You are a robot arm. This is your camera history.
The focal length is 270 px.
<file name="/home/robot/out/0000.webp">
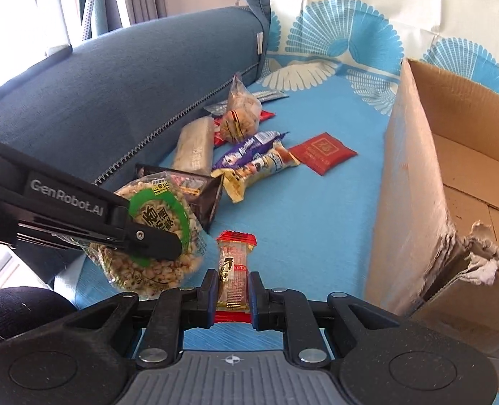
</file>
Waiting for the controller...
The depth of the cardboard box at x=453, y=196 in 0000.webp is 241 millimetres.
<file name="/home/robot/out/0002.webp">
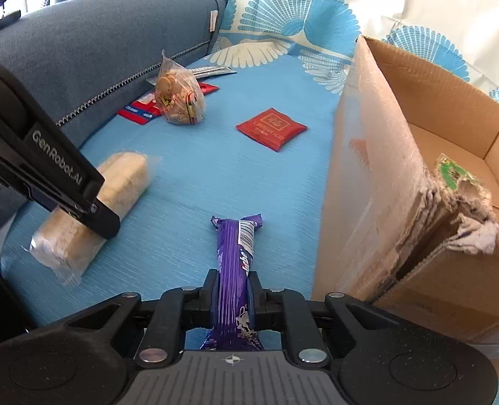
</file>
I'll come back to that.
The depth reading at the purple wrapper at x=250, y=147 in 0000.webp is 311 millimetres.
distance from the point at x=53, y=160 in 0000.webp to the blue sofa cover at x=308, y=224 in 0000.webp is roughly 248 millimetres
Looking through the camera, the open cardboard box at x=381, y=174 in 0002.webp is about 105 millimetres away.
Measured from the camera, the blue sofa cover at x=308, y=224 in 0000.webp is 253 millimetres away.
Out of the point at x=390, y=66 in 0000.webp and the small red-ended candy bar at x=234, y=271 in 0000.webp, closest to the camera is the small red-ended candy bar at x=234, y=271 in 0000.webp.
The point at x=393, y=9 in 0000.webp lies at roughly 412 millimetres from the camera.
